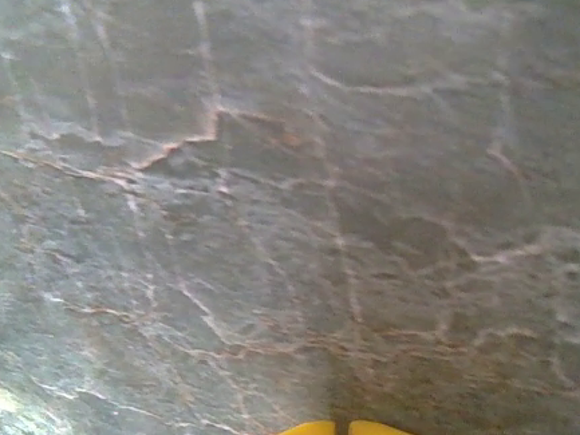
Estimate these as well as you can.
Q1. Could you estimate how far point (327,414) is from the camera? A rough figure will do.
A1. Roughly 4in from the viewpoint.

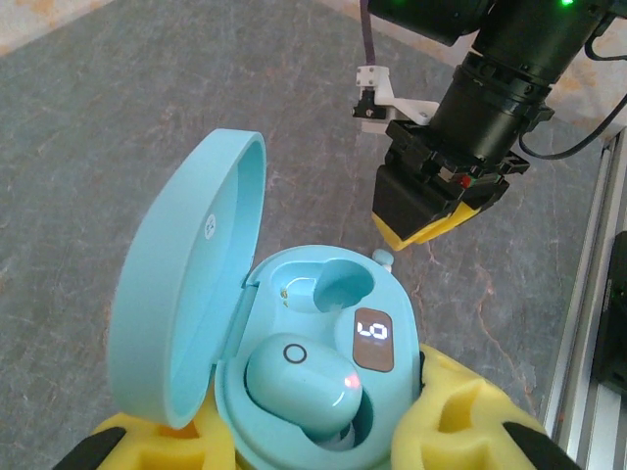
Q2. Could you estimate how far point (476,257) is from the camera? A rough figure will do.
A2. Roughly 16in from the viewpoint.

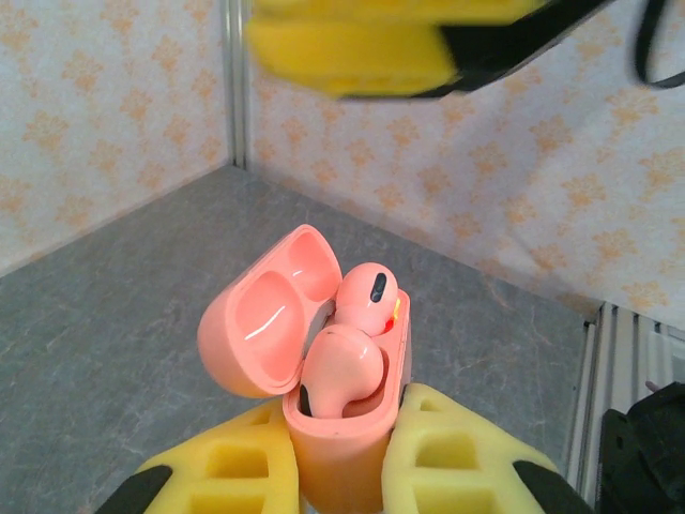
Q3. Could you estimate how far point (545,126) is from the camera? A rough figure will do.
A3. Roughly 23in from the viewpoint.

